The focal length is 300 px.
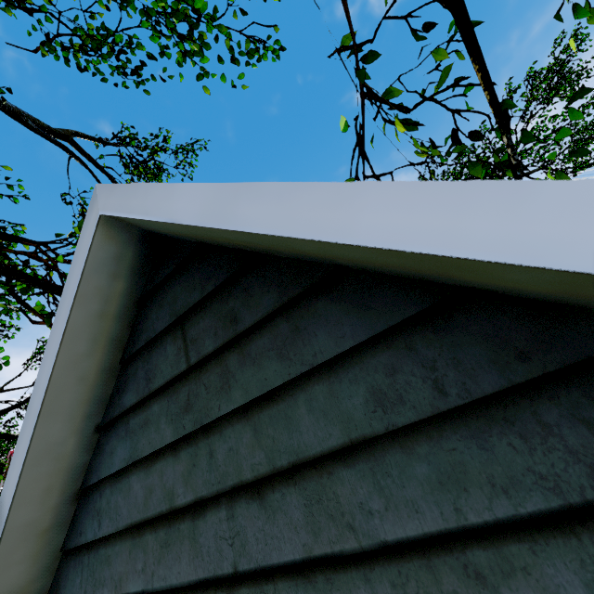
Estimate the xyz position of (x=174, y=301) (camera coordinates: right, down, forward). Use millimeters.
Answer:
(-596, 20, 1440)

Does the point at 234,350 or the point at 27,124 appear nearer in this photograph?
the point at 234,350

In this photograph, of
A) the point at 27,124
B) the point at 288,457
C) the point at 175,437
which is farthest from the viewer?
the point at 27,124

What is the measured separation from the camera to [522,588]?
0.63m

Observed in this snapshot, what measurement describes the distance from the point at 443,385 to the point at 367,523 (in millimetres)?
435

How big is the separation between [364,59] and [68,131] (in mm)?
8044

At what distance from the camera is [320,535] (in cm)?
87

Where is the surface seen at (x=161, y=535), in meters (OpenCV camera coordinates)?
(-0.57, 1.00, 1.25)

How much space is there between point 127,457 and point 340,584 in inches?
44.2

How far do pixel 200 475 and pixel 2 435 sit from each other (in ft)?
36.4

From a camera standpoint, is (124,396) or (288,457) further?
(124,396)

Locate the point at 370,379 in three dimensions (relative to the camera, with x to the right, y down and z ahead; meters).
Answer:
(0.22, 0.24, 0.87)

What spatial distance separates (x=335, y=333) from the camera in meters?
0.95

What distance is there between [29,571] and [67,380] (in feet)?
3.47

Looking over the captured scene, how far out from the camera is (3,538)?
1404 mm

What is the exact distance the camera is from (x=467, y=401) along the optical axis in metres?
0.73

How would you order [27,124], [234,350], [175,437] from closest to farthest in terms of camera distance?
[234,350]
[175,437]
[27,124]

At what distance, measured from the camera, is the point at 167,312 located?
1452 mm

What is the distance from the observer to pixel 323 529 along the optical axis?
0.87m

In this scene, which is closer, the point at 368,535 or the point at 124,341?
the point at 368,535

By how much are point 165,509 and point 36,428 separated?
74 centimetres

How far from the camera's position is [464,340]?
757mm

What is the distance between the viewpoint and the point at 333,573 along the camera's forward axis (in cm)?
85
